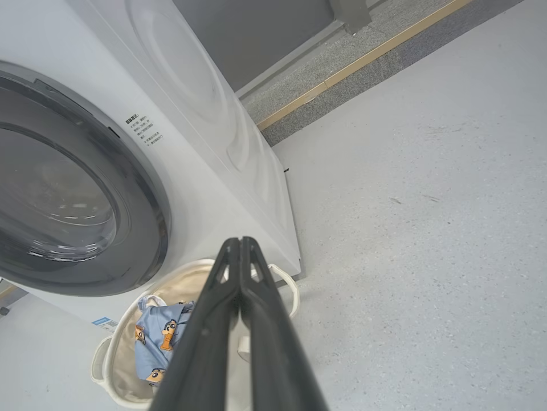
Operator: How far away from the viewer does the surface at column 48, row 351 sit? Roughly is fine.
Robot: ~42 inches.
Operator: How much greater is the camera distance to the surface at column 69, row 329 than to the surface at column 209, row 132? Roughly is fine.
Robot: ~24 inches.
Operator: Estimate depth: the surface at column 61, row 58. Roughly is fine.
Robot: ~12 inches.
